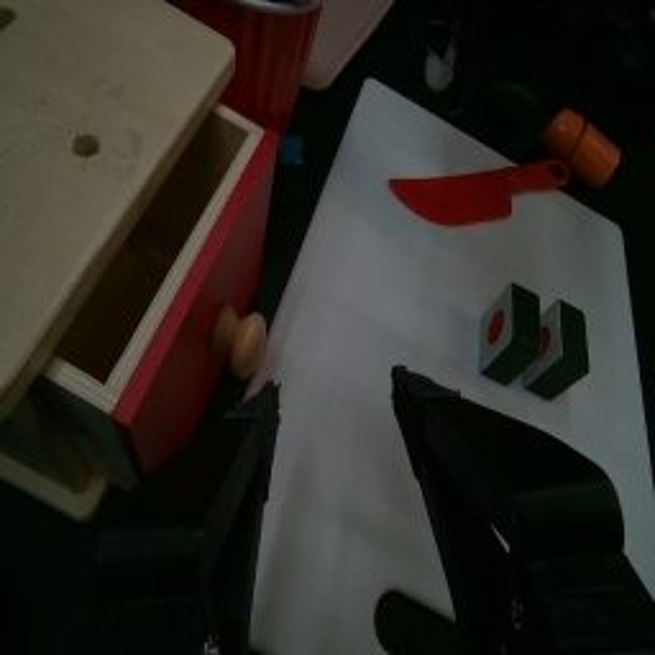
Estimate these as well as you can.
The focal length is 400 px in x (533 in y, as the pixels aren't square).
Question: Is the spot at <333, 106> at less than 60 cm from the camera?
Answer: Yes.

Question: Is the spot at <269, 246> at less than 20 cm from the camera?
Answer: No.

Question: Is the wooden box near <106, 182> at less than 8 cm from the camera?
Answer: No.

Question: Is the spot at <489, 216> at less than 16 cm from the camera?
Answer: No.

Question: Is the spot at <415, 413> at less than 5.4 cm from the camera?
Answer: No.

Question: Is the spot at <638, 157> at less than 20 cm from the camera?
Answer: No.

